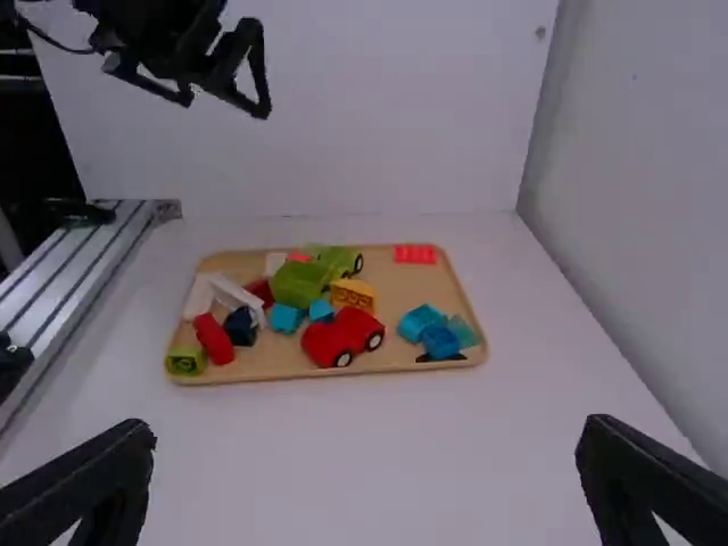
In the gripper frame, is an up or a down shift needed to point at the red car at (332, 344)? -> Down.
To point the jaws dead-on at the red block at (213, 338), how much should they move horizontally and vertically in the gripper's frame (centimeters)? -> Left 17.4 centimeters; down 20.7 centimeters.
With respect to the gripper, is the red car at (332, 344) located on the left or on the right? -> Left.
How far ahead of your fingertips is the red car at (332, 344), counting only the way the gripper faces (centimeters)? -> Around 35.2 centimeters.
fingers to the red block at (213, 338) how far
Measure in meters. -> Around 0.443 meters.
